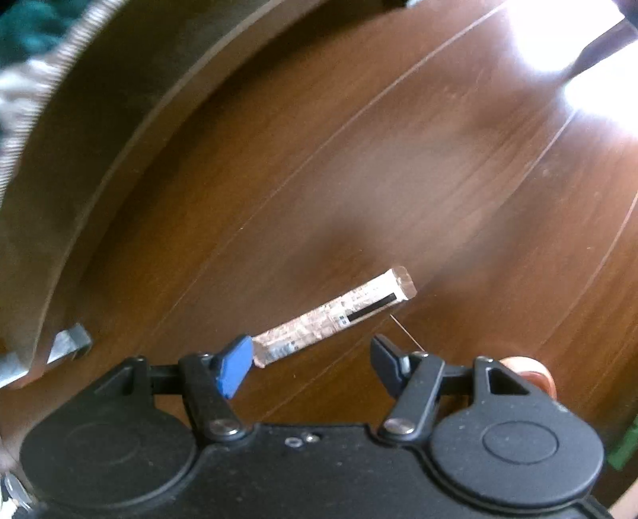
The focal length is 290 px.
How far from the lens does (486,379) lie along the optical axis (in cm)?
7.1

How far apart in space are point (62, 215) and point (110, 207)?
43 mm

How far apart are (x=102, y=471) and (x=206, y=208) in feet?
0.803

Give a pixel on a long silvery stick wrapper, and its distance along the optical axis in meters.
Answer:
(333, 317), 0.245 meters

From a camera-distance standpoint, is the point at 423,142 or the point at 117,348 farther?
the point at 117,348

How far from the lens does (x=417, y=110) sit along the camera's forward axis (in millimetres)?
220

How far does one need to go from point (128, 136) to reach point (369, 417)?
308 millimetres

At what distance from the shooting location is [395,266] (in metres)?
0.241

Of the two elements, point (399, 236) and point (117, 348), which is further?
point (117, 348)

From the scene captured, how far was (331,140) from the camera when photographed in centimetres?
23.3

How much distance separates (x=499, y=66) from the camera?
20.1 centimetres

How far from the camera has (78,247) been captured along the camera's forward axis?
18.7 cm

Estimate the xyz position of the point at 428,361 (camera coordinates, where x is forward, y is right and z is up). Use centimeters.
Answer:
(8.8, 3.7, -3.0)

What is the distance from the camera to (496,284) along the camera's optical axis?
0.235 metres

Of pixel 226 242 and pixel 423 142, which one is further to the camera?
pixel 226 242

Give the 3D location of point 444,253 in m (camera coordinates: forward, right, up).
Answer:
(0.236, 0.112, 0.014)

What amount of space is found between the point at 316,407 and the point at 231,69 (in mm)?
297

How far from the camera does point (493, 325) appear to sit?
239mm
